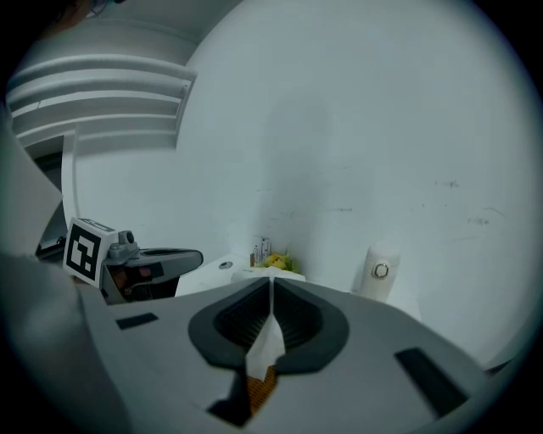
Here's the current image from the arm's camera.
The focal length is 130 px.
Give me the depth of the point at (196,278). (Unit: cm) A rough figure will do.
46cm.
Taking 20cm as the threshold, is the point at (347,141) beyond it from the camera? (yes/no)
Yes.
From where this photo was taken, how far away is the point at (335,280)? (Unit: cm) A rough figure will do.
34cm.
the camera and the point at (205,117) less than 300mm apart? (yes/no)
No.
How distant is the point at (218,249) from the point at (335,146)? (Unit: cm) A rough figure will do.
79cm.
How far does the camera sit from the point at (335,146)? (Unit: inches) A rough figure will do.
11in.
